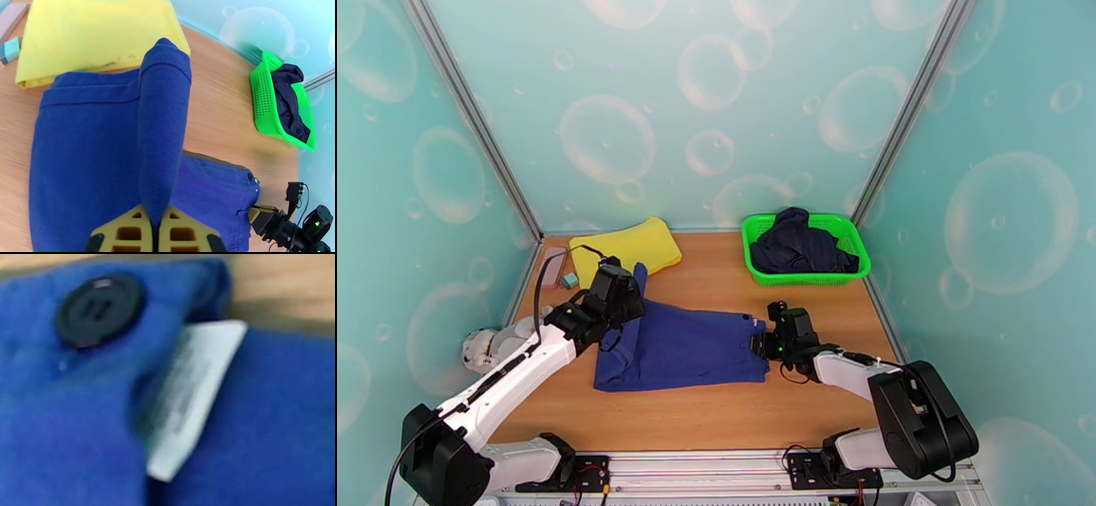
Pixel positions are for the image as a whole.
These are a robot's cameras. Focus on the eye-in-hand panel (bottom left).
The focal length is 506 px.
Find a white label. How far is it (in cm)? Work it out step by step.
Pixel: (192, 395)
Endpoints: (149, 476), (219, 321)
Size in pixels = √((219 − 149)² + (476 − 321)²) = 170 px
Actual size ≈ 3.4 cm
Depth = focal length × actual size / size in pixels = 506 × 3.4 / 170 = 10.1 cm
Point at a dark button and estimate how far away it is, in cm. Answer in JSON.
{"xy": [98, 311], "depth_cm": 10.2}
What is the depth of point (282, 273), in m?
0.11
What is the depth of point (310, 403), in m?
0.09
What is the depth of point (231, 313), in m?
0.11
